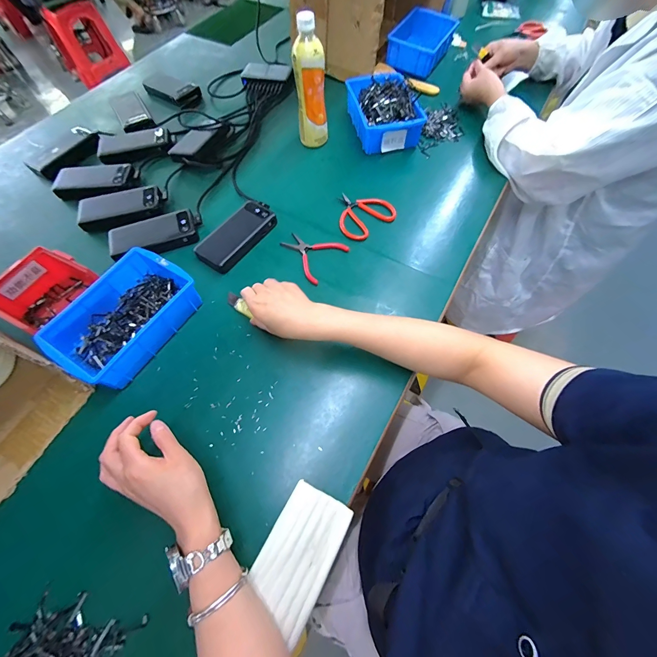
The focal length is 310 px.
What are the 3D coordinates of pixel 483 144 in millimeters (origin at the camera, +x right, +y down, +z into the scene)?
(349, -415, 694)

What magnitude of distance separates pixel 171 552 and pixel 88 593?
14.6 centimetres

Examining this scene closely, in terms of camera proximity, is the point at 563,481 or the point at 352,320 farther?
the point at 352,320

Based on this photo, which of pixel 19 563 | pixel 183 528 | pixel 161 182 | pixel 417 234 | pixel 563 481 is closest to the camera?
pixel 563 481

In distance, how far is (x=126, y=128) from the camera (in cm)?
74.7

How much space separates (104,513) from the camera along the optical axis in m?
0.388

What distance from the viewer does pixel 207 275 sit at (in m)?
0.556

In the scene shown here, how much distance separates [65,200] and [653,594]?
981 mm

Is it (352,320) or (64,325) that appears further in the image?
(64,325)

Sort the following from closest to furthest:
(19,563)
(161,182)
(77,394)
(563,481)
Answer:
(563,481), (19,563), (77,394), (161,182)

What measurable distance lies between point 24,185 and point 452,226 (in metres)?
0.930

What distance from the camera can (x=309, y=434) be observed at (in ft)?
1.415

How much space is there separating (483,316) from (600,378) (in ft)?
2.507

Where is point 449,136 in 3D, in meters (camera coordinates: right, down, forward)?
(0.284, -0.448, 0.722)

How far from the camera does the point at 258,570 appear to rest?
35.3 cm

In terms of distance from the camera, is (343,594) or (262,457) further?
(343,594)

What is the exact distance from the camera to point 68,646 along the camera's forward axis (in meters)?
0.337

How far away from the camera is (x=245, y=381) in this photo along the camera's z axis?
0.469 meters

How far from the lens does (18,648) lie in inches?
13.30

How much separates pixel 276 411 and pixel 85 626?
31.0 centimetres

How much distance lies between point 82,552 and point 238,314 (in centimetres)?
35.9

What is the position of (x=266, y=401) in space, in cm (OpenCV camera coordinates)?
(-9.1, 10.7, 45.4)

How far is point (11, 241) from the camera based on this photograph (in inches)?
25.10
